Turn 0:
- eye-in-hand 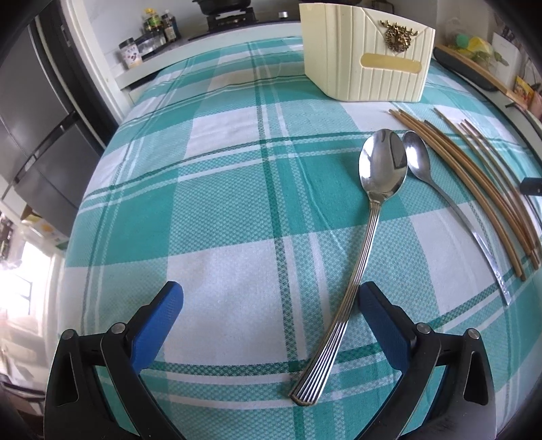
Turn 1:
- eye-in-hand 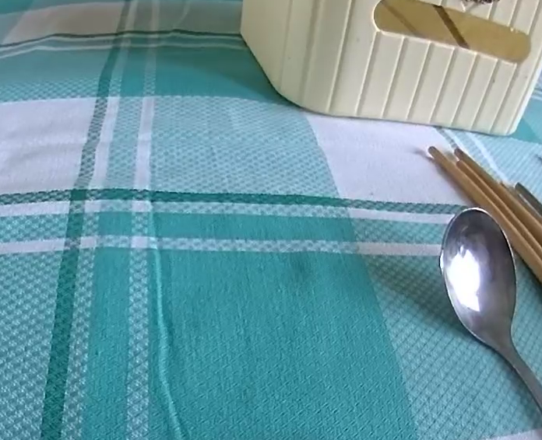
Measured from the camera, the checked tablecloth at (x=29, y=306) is 12 cm away.
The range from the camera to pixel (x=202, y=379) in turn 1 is 12 cm.
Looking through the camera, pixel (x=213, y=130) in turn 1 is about 20 cm away.
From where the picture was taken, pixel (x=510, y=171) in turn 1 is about 23 cm away.
